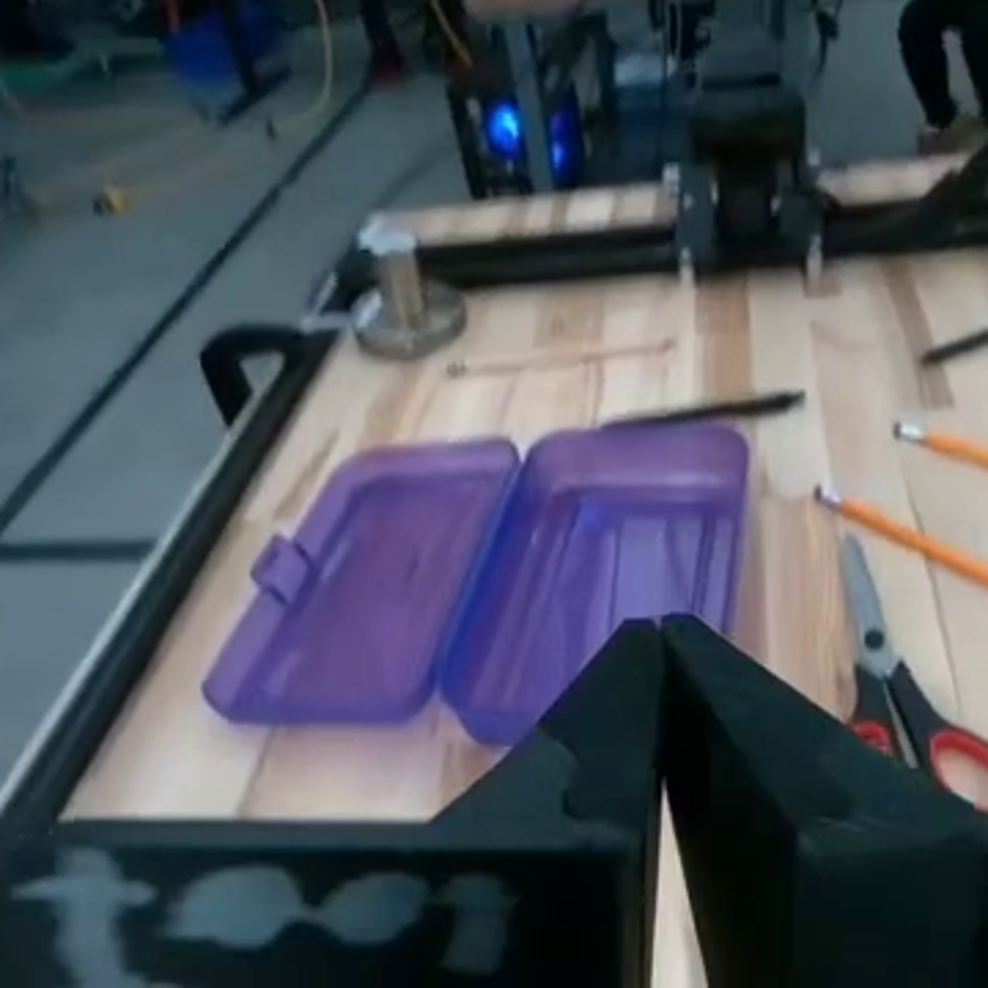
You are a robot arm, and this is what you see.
Prompt: Suppose the image is mirrored top-to-bottom; is the scissors @ 898,723 then positioned higher in it than the orange pencil @ 857,511?
Response: Yes

Prompt: Which way, right or left, should the robot turn its wrist to bring the orange pencil @ 857,511 to the middle of the picture?
Response: Right

Prompt: Sliding the scissors @ 898,723 straight sideways out of the frame, which way is the shorter trip, left or right?
Response: Right

Prompt: Annotating this image, I draw a line starting at the gripper and ending at the orange pencil @ 857,511. Does it head right or left?
Response: Right

